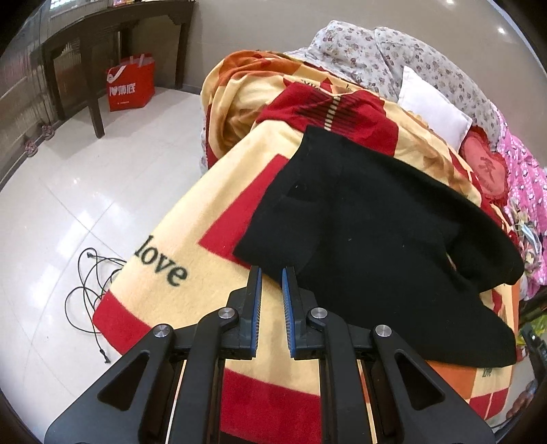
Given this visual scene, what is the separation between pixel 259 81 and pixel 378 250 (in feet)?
1.36

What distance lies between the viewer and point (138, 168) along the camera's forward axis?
84.1 cm

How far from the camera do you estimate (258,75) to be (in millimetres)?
388

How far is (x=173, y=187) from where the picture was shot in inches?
32.56

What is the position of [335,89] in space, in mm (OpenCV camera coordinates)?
(166, -344, 443)

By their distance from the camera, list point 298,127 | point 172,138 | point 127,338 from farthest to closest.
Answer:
1. point 172,138
2. point 298,127
3. point 127,338

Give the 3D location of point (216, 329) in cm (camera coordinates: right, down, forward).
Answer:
(-2.0, 3.8, 6.8)

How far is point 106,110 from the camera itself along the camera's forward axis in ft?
3.42

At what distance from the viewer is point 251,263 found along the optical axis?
16.4 cm

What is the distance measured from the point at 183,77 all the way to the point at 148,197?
1.22 metres

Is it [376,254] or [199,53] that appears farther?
[199,53]

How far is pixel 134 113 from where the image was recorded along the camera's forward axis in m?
1.06

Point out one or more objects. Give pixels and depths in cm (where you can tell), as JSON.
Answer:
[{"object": "red shopping bag", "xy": [131, 83], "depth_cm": 93.4}, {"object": "dark wooden table", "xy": [103, 31]}, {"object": "black cable", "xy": [89, 290]}, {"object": "white pillow", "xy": [431, 106], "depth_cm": 57.1}, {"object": "floral quilt", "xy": [393, 51]}]

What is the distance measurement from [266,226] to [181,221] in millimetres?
79

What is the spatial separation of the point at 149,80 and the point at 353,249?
5.371ft

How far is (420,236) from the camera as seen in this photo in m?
0.21

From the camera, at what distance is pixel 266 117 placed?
310 millimetres

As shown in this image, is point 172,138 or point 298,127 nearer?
point 298,127
